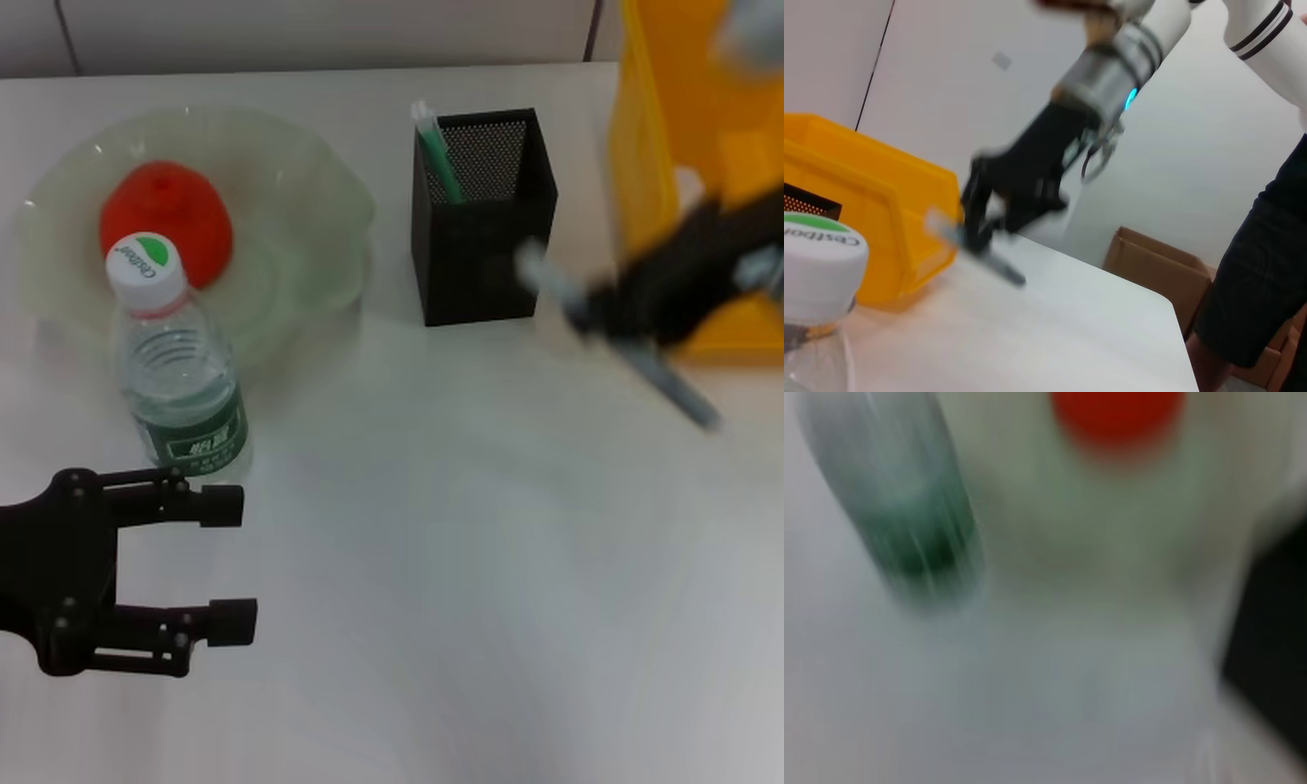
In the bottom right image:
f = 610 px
### Let me know the depth of the point at (931,683).
approx. 37.5cm

### Let me know the depth of the point at (1192,745).
approx. 33.2cm

### Let me know the depth of the point at (856,774).
approx. 34.7cm

### Let me know the depth of the point at (1189,772).
approx. 32.3cm

### Let me know the depth of the point at (984,759).
approx. 34.7cm

### Let me know the depth of the point at (1019,743).
approx. 34.6cm

